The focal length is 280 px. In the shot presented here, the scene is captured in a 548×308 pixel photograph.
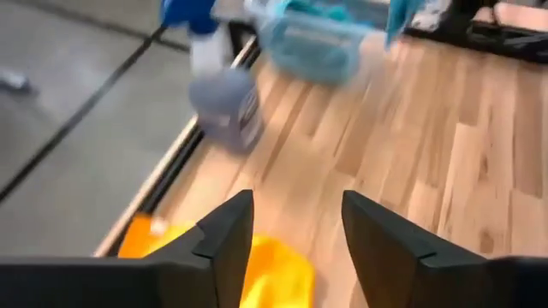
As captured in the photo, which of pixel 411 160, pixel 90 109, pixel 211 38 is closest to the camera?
pixel 211 38

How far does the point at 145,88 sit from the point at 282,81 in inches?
60.70

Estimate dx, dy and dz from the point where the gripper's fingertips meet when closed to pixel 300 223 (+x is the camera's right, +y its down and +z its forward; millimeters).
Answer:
(26, 83, 309)

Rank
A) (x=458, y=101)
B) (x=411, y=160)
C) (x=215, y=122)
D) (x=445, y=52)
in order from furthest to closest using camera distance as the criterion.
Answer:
(x=445, y=52), (x=458, y=101), (x=411, y=160), (x=215, y=122)

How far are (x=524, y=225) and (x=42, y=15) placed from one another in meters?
3.225

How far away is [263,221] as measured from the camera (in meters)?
0.423

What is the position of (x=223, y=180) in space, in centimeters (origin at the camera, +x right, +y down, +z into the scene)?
(-8.7, 4.1, 46.1)

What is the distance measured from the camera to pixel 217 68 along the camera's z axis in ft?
1.147

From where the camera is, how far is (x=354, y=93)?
53.8 centimetres

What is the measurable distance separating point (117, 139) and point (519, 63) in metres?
1.765

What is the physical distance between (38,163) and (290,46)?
1.746m

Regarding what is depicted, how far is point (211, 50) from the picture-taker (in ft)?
1.076

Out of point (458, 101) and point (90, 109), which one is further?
point (90, 109)

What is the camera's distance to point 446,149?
1.529ft

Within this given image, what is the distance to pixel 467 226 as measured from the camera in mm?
400

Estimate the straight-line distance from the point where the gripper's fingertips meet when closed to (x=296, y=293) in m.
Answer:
0.301

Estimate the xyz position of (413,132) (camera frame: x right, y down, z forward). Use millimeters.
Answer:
(243, -43, 487)

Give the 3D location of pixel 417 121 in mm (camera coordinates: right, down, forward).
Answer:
(255, -64, 497)

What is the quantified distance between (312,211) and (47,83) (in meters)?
2.259

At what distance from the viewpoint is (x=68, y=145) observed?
1604 mm

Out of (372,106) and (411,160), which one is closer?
(411,160)

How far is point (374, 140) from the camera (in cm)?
48.2

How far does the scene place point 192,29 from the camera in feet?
0.996

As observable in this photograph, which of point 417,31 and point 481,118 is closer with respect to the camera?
point 481,118

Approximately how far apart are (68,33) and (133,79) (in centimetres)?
85.1

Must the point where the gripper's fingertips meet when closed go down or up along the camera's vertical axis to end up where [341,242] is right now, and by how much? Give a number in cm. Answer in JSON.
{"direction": "down", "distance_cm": 10.6}

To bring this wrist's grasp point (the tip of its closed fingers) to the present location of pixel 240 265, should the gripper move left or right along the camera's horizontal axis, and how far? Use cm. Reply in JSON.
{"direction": "left", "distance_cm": 2.1}
